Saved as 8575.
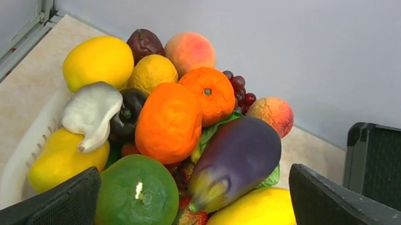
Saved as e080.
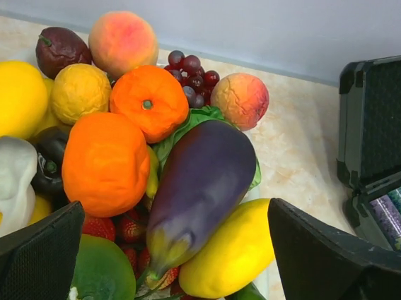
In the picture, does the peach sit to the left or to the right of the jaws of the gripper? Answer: left
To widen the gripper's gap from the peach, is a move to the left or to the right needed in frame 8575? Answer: left
